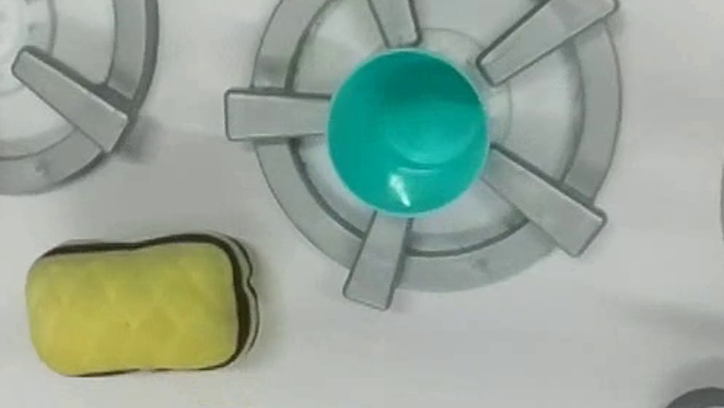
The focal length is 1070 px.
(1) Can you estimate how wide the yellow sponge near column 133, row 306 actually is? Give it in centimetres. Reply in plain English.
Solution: Side to side, the width of the yellow sponge near column 133, row 306 is about 5.3 cm.
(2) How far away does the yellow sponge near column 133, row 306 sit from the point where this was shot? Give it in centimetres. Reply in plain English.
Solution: The estimated depth of the yellow sponge near column 133, row 306 from the camera is 43.0 cm.
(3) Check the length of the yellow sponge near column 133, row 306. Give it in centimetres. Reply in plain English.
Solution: The true length of the yellow sponge near column 133, row 306, not its pixel size, is 9.5 cm.
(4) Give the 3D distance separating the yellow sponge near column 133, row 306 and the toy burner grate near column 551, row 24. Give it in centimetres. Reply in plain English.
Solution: Going straight from the yellow sponge near column 133, row 306 to the toy burner grate near column 551, row 24 covers 19.4 cm.
